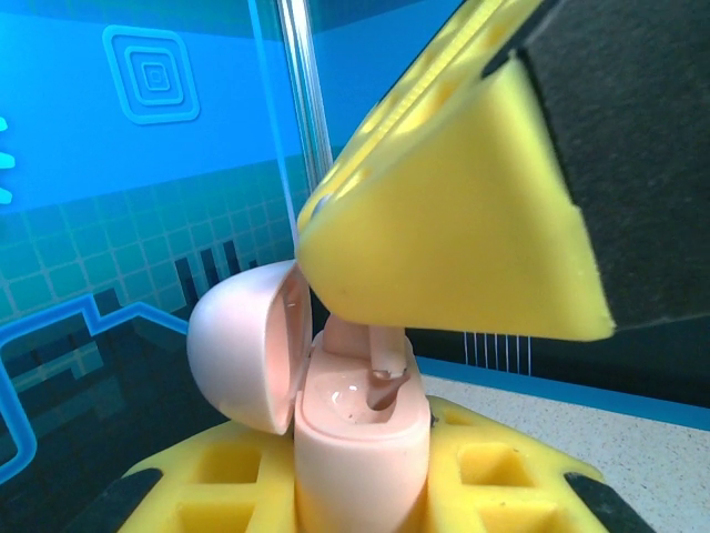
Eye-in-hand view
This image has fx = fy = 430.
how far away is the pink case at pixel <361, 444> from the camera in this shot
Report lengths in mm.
58
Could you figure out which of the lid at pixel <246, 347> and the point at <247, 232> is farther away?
point at <247, 232>
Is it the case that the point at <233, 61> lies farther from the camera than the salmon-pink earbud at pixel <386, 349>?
Yes.
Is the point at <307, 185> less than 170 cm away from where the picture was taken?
Yes.
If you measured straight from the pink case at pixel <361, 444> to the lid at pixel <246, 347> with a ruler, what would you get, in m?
0.020
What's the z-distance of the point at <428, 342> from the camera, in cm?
82.9
